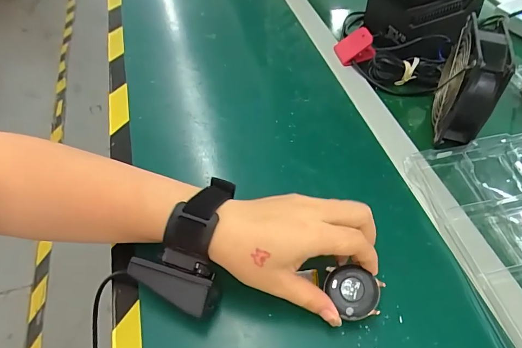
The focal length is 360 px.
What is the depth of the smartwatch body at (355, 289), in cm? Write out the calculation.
Edge pixels: (323, 291), (380, 291)
Actual size ~ 4.6 cm
Size in the image = 380 - 323 = 57 px
Distance = focal length * actual size / size in the image = 360 * 4.6 / 57 = 29.1 cm
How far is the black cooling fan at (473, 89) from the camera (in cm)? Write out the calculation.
Edge pixels: (503, 19), (436, 147)
Actual size ~ 17.2 cm
Size in the image = sqrt((503 - 436)**2 + (147 - 19)**2) = 144 px
Distance = focal length * actual size / size in the image = 360 * 17.2 / 144 = 43.0 cm
